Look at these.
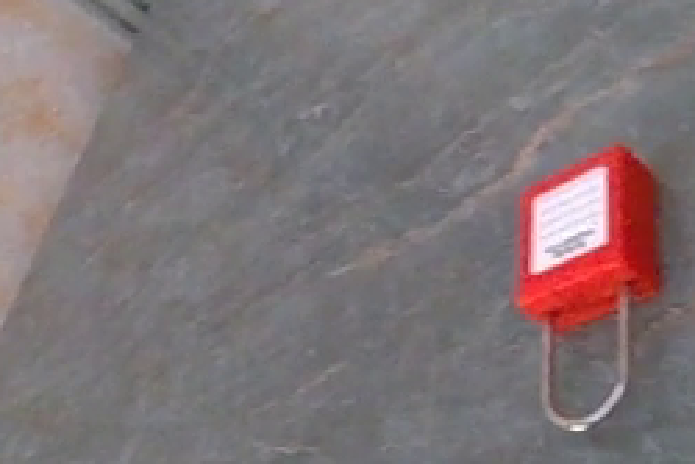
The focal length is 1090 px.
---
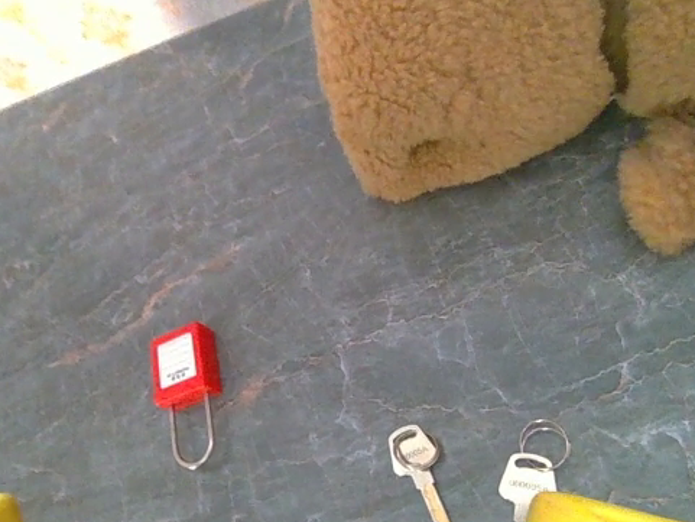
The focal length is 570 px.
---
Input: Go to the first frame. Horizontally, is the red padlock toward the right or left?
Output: Right.
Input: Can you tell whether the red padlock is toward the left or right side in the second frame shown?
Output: Left.
